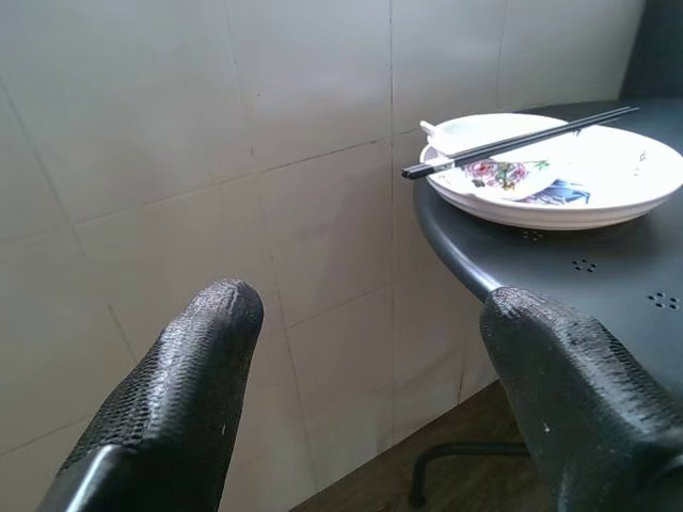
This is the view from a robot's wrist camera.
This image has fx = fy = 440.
the point at (301, 98) depth (from camera) ... 19.0 inches
depth of the point at (238, 31) ... 16.5 inches
closer one (the point at (85, 224), the point at (75, 49)) ... The point at (75, 49)
dist the point at (488, 90) to the point at (154, 179) ... 18.8 inches
Euclidean distance the point at (301, 98) to the point at (75, 49) ... 8.5 inches
depth at the point at (488, 90) ... 25.0 inches
the point at (128, 22) camera depth ... 14.6 inches
the point at (154, 179) distance from lens ... 17.2 inches
